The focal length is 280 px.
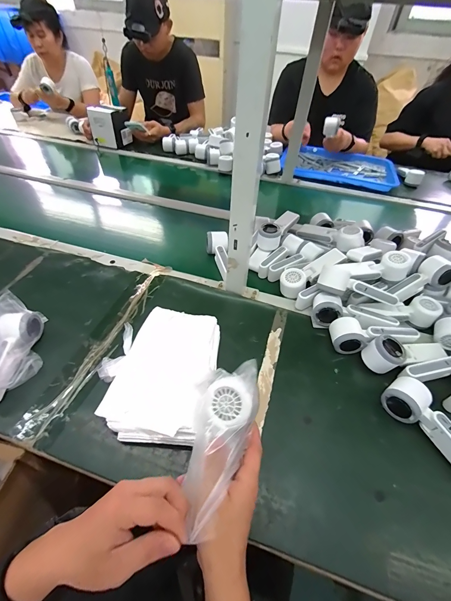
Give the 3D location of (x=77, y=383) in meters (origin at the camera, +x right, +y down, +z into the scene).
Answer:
(-0.257, 0.144, 0.481)

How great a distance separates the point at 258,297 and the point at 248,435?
14.28 inches

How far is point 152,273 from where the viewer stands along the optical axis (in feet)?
2.24

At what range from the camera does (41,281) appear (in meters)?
0.66

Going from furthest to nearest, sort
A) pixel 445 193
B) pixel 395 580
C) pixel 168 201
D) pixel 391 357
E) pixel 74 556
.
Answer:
pixel 445 193, pixel 168 201, pixel 391 357, pixel 395 580, pixel 74 556

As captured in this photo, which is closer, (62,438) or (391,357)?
(62,438)

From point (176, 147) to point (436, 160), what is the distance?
1.21 metres

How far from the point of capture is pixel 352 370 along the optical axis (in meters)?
0.52

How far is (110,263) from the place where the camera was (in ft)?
2.33

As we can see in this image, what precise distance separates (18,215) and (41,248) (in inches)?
42.92

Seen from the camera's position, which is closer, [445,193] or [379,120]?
[445,193]

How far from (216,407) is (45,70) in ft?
6.87

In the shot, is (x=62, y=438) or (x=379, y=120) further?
(x=379, y=120)

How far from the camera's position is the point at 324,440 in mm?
436

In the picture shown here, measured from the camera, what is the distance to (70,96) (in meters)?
1.55

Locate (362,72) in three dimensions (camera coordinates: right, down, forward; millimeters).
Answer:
(627, -1044, 1264)

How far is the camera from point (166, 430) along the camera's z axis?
1.309ft

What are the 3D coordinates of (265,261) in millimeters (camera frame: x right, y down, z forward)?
(98, -97, 684)

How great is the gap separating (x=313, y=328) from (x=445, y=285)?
12.34 inches

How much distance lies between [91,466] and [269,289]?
1.652 ft

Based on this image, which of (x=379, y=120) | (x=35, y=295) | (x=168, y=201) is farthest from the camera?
(x=379, y=120)

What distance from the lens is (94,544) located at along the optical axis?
0.24 metres

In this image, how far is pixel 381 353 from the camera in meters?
0.50
